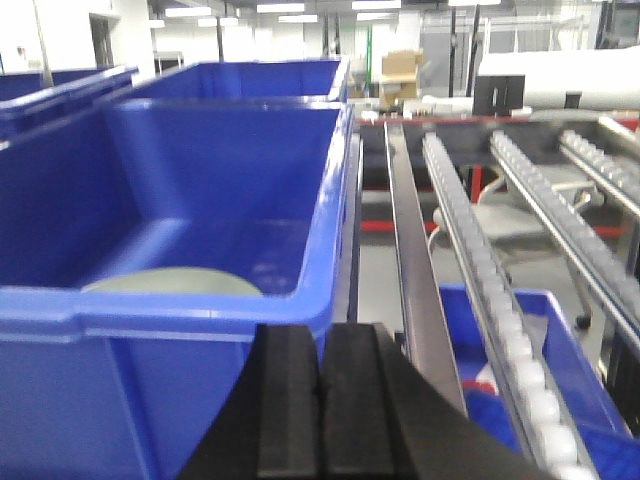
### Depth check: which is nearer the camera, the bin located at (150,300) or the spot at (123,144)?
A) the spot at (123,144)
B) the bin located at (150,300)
B

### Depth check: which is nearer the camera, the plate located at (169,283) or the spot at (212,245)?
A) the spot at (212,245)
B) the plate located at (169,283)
B

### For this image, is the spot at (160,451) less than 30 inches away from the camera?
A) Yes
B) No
A

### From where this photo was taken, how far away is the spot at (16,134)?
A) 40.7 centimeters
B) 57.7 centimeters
B

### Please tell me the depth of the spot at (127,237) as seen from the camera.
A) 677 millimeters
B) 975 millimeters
A

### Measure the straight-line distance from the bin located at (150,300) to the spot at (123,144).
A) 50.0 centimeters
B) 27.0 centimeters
A

